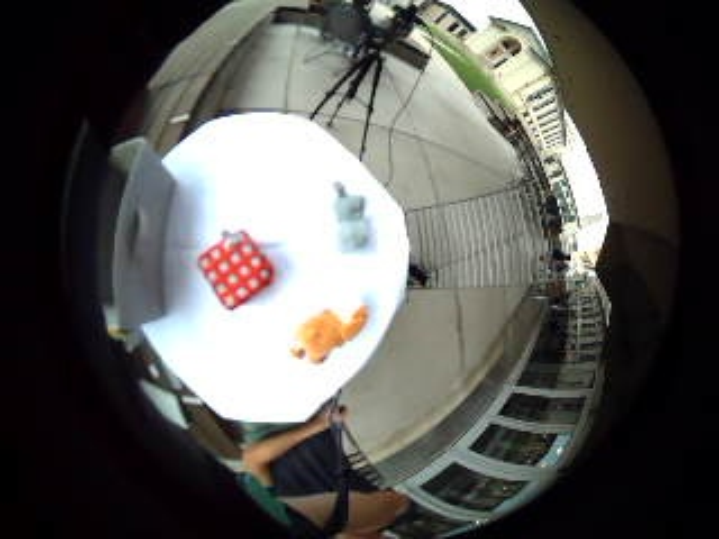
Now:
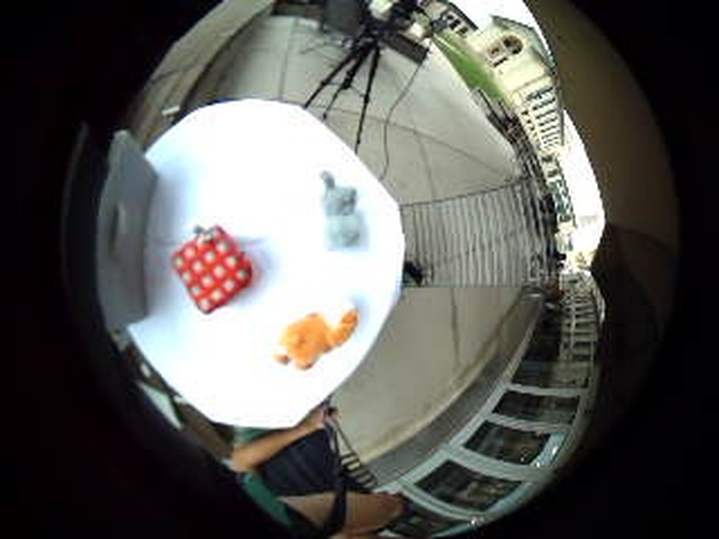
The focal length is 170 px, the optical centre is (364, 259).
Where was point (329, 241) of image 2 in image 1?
[340, 244]
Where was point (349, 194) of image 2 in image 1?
[358, 201]
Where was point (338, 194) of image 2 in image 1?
[348, 201]
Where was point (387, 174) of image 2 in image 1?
[392, 180]
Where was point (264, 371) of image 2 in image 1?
[280, 365]
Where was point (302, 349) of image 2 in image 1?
[316, 343]
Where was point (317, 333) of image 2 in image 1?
[331, 327]
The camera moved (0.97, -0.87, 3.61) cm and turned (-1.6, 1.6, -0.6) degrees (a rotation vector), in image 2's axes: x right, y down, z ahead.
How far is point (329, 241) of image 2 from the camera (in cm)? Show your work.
In image 1: (340, 244)
Lens distortion: small
Without the rotation = (340, 244) rotated by (1.6, -1.6, 0.6) degrees = (335, 239)
Disparity in x = 335 − 329 = 6 px, too small to triangulate
Estimated depth ≈ 35.3 cm
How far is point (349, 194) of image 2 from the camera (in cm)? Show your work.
In image 1: (358, 201)
Lens distortion: small
Without the rotation = (358, 201) rotated by (1.6, -1.6, 0.6) degrees = (354, 195)
Disparity in x = 354 − 349 = 5 px, too small to triangulate
Estimated depth ≈ 32.1 cm
